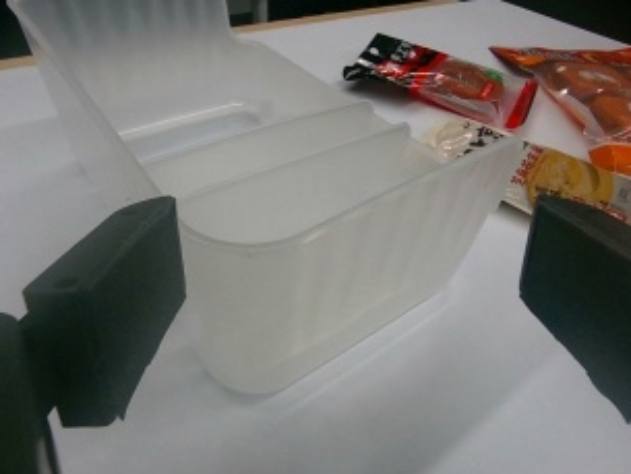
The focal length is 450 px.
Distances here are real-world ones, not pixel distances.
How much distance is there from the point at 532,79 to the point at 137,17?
0.33m

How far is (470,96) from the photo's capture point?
1.169 ft

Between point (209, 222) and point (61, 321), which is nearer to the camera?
point (61, 321)

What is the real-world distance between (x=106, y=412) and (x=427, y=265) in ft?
0.45

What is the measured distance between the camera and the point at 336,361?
0.19m

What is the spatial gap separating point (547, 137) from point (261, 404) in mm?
306

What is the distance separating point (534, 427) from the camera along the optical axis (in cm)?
17.5

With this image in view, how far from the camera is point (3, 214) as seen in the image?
0.24 m

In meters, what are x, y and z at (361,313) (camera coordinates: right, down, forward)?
(0.018, 0.029, 0.173)

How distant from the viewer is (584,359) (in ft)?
0.28

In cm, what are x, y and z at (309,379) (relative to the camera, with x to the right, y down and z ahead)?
(-0.2, 5.8, 18.4)

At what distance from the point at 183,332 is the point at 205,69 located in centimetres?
20.0

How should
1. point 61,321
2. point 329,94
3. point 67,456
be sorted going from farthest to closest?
point 329,94, point 67,456, point 61,321

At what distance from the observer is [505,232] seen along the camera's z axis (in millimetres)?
261

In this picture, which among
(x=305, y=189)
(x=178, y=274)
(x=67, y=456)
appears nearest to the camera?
(x=178, y=274)

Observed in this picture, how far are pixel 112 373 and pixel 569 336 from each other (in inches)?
3.33

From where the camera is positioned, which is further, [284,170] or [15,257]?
[15,257]

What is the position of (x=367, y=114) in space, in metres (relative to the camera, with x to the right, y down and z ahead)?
(0.027, -0.064, 0.235)

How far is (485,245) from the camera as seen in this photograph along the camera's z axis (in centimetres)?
25.2

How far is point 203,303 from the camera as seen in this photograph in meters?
0.13

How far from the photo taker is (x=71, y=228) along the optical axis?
23.9 centimetres

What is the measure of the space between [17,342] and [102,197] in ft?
0.68

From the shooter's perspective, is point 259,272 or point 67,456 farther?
point 67,456
